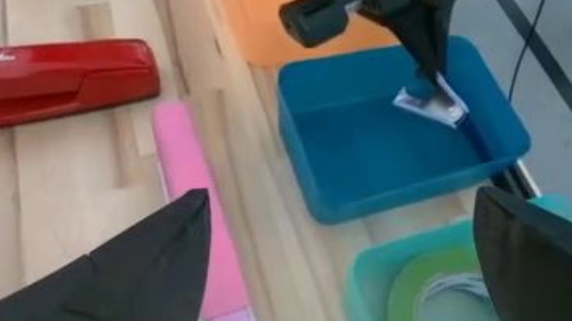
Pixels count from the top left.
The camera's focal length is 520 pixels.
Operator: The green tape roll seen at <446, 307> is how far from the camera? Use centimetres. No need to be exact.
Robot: Roughly 40 centimetres
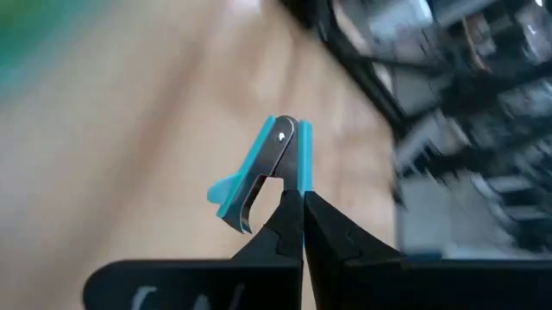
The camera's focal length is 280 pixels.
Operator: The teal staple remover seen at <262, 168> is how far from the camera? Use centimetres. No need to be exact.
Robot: Roughly 12 centimetres
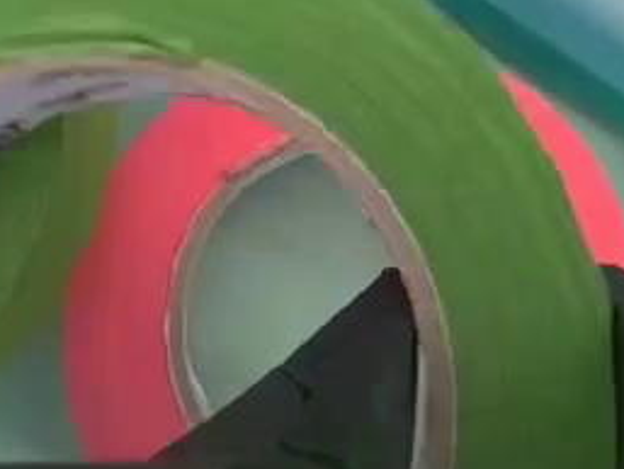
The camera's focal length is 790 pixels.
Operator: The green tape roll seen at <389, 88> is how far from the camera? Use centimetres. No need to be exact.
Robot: Roughly 9 centimetres
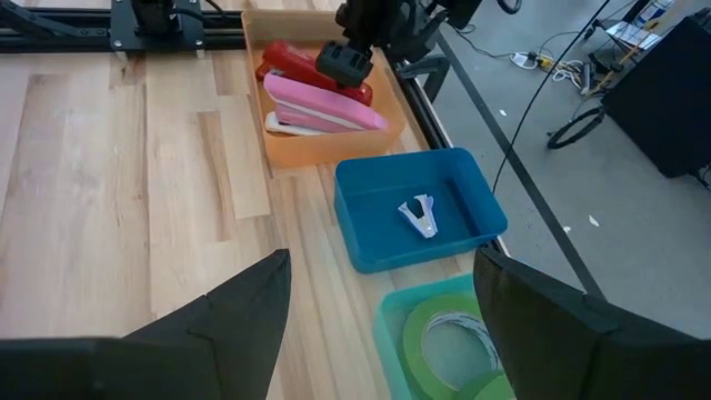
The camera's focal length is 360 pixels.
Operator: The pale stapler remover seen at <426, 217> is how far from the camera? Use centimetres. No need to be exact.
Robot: Roughly 46 centimetres
